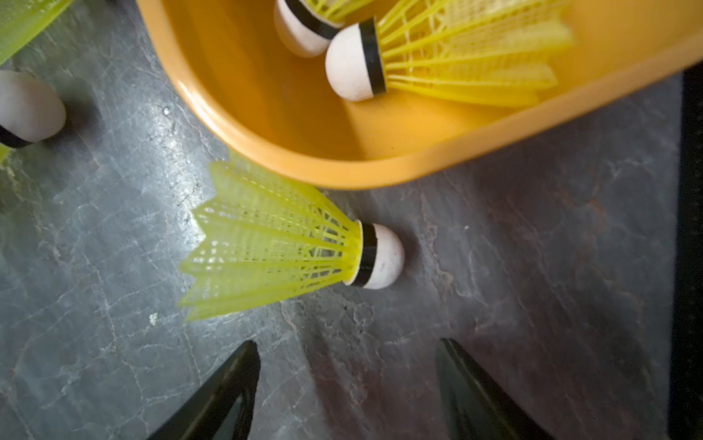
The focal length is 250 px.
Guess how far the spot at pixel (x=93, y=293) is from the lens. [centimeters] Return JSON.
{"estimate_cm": 12.1}
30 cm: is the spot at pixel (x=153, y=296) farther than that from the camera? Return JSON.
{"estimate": false}
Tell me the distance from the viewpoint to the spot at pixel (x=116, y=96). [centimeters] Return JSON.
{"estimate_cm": 12.2}
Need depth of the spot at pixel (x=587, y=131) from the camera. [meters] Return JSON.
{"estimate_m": 0.125}
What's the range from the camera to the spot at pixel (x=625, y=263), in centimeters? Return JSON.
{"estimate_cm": 12.5}
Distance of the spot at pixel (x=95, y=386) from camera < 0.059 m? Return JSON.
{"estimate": false}
